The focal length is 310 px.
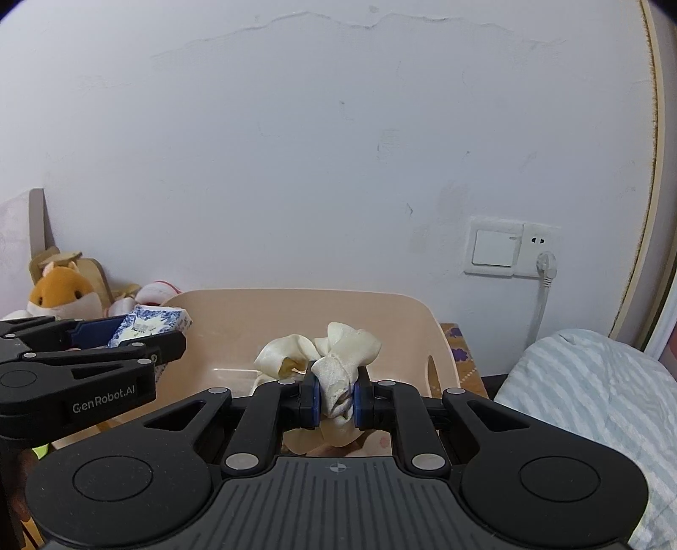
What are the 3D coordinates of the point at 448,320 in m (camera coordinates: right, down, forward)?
(0.179, 0.035, 0.486)

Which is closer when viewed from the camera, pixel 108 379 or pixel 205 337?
pixel 108 379

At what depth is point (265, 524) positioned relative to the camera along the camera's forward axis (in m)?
0.04

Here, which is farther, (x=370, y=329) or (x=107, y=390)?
(x=370, y=329)

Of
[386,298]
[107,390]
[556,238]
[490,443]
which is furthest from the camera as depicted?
[556,238]

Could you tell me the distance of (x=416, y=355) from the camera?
0.32 m

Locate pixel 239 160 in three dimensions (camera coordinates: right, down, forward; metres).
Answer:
(-0.132, -0.187, 0.387)

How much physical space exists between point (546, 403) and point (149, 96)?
2.171 ft

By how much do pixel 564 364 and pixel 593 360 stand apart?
0.134ft

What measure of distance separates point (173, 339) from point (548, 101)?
51.4 centimetres

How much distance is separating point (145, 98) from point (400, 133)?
37.5cm

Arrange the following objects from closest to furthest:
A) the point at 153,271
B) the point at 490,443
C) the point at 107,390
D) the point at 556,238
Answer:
the point at 490,443, the point at 107,390, the point at 556,238, the point at 153,271

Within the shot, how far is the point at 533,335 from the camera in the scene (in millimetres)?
490

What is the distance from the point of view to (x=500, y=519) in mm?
38

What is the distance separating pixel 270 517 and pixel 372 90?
418mm

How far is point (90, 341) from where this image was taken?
15.8cm

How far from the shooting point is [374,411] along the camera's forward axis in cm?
9.5

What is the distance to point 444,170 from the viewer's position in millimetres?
378

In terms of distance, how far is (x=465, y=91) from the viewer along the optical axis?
1.050 ft

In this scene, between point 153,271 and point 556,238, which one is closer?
point 556,238

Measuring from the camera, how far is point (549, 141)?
0.34 metres

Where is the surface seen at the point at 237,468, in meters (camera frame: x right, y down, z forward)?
(-0.020, 0.034, 0.055)

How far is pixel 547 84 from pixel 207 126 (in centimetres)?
48.4
